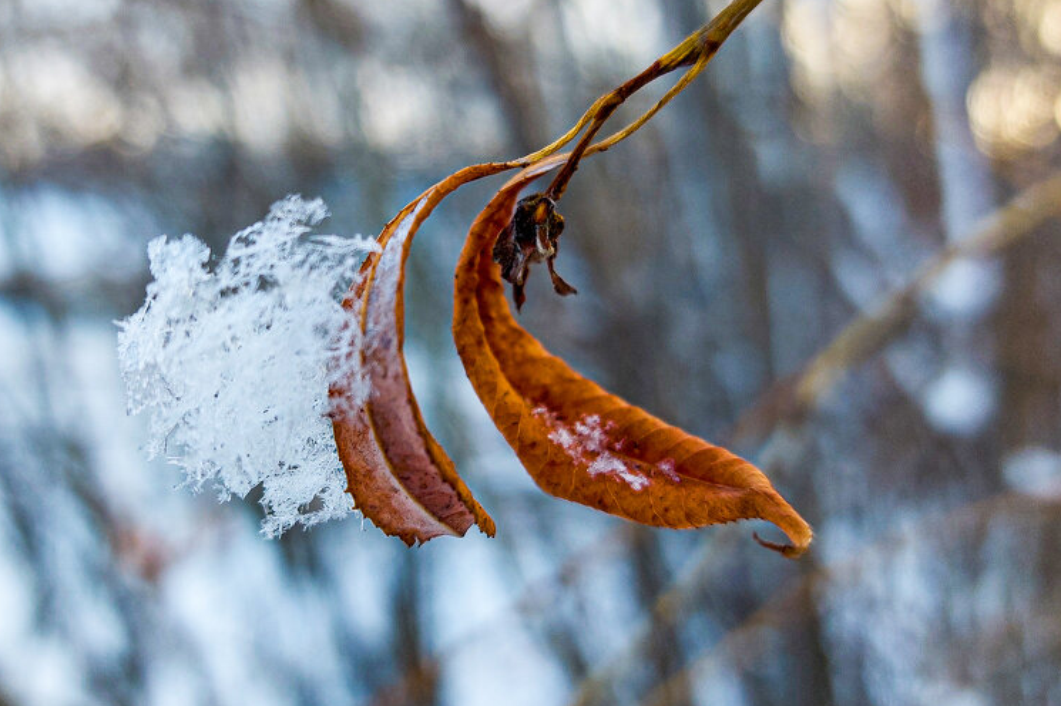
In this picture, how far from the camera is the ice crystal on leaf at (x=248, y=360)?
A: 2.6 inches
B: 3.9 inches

A

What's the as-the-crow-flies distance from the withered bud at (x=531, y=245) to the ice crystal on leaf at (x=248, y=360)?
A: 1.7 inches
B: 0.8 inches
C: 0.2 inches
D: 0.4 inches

B

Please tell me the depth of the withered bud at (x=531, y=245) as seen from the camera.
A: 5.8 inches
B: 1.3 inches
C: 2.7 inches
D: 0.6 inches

C

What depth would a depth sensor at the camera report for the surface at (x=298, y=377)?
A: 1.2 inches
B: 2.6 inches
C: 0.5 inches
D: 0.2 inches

B

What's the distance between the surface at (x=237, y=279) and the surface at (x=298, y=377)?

0.4 inches

